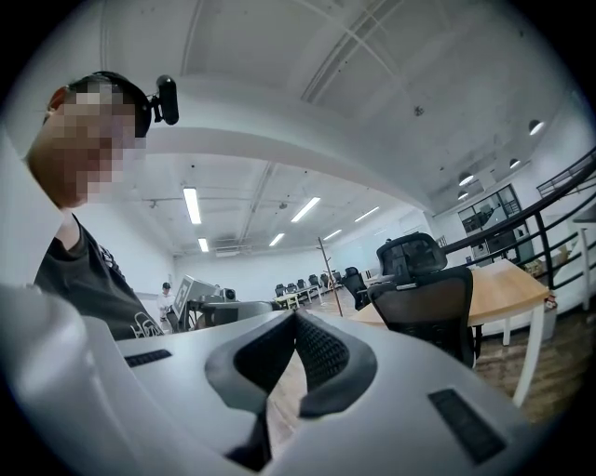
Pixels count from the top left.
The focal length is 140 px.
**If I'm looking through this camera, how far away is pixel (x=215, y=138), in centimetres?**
76.7 centimetres

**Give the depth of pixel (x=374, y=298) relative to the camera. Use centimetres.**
69.9 centimetres

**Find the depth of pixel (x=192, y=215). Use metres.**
2.447 metres

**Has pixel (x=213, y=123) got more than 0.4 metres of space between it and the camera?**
Yes

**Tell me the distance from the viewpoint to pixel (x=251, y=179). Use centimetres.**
291.3 centimetres

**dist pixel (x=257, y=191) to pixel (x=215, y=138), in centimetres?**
253.2 centimetres

